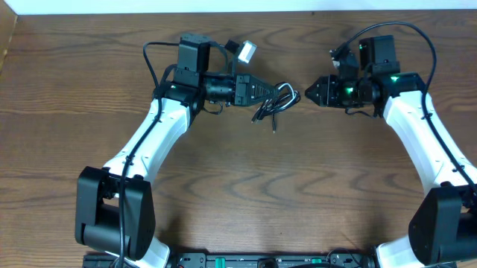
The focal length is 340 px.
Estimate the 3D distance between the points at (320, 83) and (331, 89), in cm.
4.0
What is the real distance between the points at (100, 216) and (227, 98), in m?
0.329
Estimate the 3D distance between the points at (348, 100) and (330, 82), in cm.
5.2
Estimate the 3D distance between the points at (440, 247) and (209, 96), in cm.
45.3
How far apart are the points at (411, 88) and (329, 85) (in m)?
0.185
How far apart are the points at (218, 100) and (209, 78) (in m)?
0.048
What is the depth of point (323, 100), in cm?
73.8
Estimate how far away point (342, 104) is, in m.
0.732
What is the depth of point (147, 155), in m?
0.486
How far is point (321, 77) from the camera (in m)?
0.737
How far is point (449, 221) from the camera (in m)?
0.423
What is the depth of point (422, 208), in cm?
45.6
